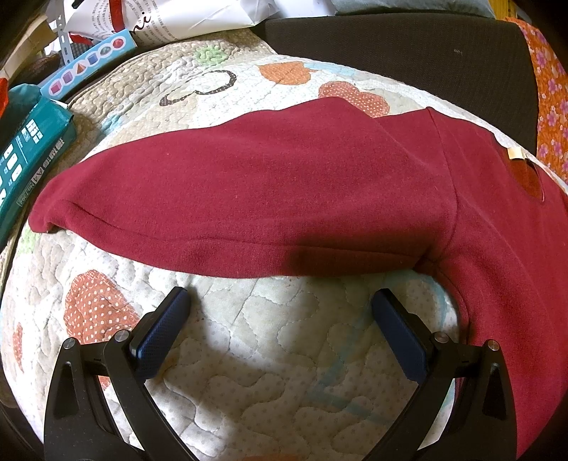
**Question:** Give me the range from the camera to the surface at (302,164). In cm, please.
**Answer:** 12.2

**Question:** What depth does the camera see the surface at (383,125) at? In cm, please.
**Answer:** 16.2

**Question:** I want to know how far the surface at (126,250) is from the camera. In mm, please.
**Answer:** 113

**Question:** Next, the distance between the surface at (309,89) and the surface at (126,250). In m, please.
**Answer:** 0.243

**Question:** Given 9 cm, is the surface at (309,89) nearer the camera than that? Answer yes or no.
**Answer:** No

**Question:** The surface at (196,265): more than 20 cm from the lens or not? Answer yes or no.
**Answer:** No

